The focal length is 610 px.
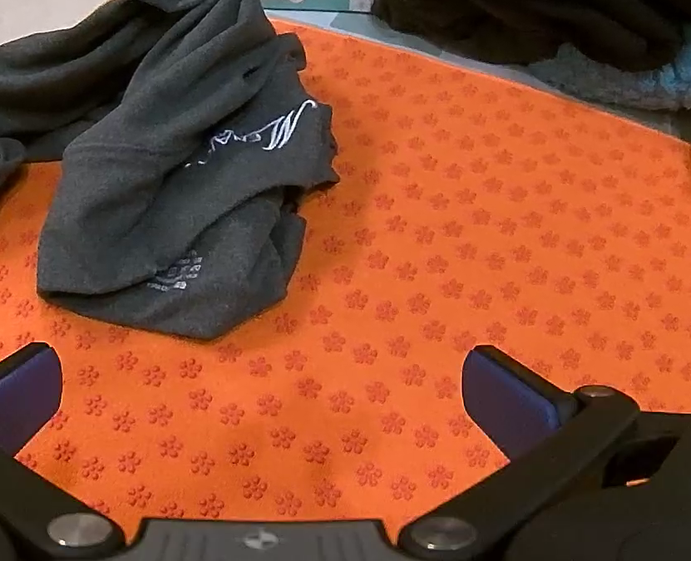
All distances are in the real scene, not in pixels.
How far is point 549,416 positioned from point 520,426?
0.013 metres

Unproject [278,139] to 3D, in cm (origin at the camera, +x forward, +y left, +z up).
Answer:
(33.8, 3.7, 7.9)

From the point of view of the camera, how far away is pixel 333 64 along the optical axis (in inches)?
17.68

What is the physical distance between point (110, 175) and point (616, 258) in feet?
0.989

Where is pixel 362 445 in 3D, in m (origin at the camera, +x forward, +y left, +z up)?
(0.294, -0.009, -0.080)

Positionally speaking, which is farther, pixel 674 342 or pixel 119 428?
pixel 674 342

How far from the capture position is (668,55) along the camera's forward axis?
36.8 centimetres

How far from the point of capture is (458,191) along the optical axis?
0.387 meters

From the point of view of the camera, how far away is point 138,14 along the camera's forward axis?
31.1 centimetres

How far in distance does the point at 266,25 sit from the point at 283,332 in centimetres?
17.4

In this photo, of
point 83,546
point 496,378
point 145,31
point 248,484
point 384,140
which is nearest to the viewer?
point 83,546

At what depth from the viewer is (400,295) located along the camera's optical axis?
1.123 ft

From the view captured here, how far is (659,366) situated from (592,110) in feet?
0.701

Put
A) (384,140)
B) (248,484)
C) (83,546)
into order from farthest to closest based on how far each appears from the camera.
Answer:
(384,140) > (248,484) > (83,546)

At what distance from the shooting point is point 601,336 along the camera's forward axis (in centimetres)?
33.5

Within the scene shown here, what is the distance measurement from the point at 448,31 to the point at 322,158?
7.53 inches

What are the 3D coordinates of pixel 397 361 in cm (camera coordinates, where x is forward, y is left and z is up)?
(32.0, -2.8, -4.3)

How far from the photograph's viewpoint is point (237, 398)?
0.990ft

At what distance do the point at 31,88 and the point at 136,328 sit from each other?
0.506 ft

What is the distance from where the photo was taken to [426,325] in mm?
332

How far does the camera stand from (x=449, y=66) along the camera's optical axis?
457mm

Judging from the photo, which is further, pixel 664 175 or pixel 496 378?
pixel 664 175

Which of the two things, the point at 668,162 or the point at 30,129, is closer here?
the point at 30,129
